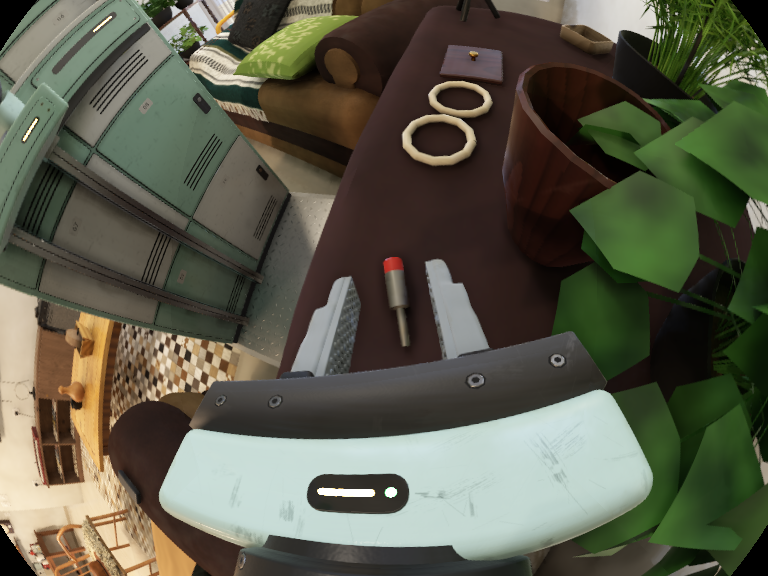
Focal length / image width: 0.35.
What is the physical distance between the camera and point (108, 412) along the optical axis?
30.65 inches

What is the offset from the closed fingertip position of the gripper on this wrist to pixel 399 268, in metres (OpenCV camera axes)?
(0.006, -0.011, 0.029)

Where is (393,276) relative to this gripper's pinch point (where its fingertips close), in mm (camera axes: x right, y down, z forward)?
(2, -5, 26)

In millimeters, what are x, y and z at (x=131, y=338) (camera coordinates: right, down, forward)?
(-1534, 307, 1125)

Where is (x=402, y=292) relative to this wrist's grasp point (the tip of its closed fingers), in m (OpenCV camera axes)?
(0.008, 0.005, 0.023)

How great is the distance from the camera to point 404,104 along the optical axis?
23.2cm

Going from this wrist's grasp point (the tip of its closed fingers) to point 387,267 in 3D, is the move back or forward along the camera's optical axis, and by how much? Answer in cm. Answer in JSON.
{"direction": "forward", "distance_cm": 3.0}

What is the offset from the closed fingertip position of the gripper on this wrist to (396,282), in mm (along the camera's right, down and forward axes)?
(4, -1, 25)

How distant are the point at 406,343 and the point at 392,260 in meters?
0.056

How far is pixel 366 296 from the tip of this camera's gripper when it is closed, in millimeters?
40

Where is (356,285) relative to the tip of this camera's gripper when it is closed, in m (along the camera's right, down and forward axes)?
(-0.024, 0.000, 0.037)

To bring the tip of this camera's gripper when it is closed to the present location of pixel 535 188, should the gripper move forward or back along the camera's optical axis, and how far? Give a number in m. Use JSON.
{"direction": "back", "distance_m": 0.047}

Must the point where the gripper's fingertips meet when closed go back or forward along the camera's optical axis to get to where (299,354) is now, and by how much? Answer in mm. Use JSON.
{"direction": "back", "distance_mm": 54}

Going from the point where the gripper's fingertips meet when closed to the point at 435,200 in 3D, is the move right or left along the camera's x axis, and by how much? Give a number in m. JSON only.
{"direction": "right", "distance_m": 0.036}

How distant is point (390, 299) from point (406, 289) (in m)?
0.013

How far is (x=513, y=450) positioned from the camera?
0.039m

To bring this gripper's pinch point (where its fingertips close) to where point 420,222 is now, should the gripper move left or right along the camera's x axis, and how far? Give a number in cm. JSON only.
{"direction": "right", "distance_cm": 2.3}

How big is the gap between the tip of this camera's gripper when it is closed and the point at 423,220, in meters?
0.072

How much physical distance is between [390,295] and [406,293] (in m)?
0.011

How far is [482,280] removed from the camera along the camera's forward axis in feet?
0.587
